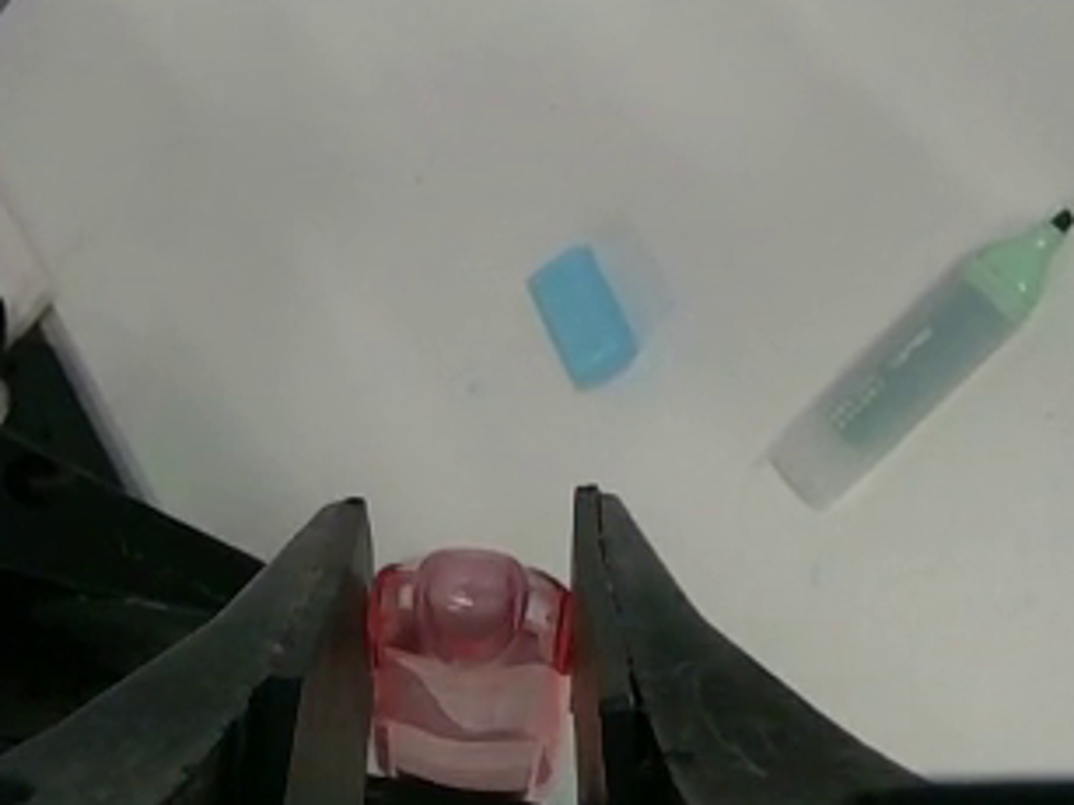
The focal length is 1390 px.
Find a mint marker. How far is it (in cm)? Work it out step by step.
Location: (963, 320)
Endpoints: (791, 482), (1073, 214)
Apparent size = sqrt((1073 - 791)^2 + (482 - 214)^2) = 389 px
True size ≈ 10.4 cm
Distance from the camera = focal length * true size / apparent size = 1390 * 10.4 / 389 = 37.2 cm
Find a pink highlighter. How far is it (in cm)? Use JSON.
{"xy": [467, 628], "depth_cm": 14.6}
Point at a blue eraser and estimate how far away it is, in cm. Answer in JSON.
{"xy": [575, 302], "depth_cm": 43.9}
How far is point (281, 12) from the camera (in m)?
0.55
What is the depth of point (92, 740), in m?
0.09
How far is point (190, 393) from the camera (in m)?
0.53
